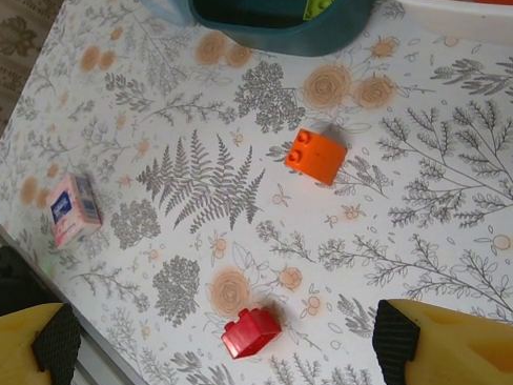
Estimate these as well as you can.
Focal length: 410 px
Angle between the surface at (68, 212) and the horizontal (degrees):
0°
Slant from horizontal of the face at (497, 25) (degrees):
79°
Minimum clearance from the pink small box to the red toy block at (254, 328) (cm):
21 cm
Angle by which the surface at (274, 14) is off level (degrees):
0°
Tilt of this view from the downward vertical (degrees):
32°
